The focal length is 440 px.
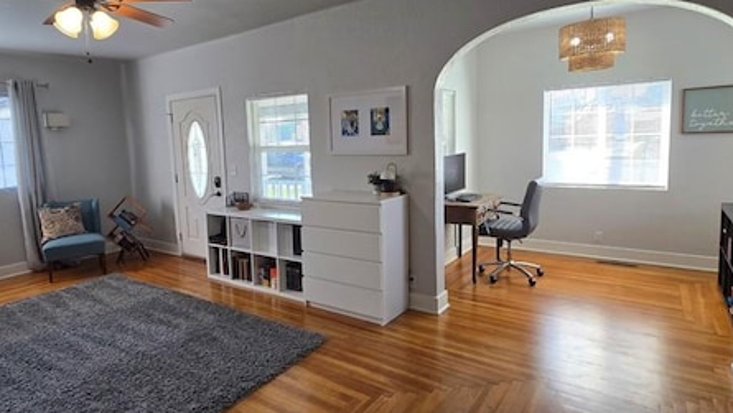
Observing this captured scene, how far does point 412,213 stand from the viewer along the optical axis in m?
3.62

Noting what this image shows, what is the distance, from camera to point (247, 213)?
425 centimetres

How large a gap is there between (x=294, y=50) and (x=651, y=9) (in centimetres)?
354

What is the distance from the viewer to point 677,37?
4440 millimetres

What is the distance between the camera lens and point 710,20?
4274 mm

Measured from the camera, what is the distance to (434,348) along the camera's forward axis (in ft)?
10.2

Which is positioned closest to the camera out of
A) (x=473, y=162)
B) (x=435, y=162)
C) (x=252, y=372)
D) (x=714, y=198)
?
(x=252, y=372)

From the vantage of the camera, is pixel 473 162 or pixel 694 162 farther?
pixel 473 162

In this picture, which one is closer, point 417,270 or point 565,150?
point 417,270

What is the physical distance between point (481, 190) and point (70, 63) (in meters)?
5.42

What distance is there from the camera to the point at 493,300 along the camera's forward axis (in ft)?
12.8

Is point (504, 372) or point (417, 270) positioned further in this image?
point (417, 270)

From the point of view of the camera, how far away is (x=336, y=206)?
346 centimetres

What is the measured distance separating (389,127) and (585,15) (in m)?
2.51

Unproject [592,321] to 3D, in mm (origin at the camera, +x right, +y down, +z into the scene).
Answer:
(1650, 840, 3485)

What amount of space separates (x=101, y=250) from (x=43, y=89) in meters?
2.12

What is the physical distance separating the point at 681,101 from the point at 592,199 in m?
1.26

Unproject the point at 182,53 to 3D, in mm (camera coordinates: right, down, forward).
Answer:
(-2207, -1827, 4895)

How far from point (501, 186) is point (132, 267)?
4563 mm

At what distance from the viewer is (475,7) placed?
307 centimetres

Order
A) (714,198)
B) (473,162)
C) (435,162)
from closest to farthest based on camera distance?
(435,162) < (714,198) < (473,162)

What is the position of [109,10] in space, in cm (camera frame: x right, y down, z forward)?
(-152, -116, 237)

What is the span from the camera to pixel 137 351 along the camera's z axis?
9.80ft
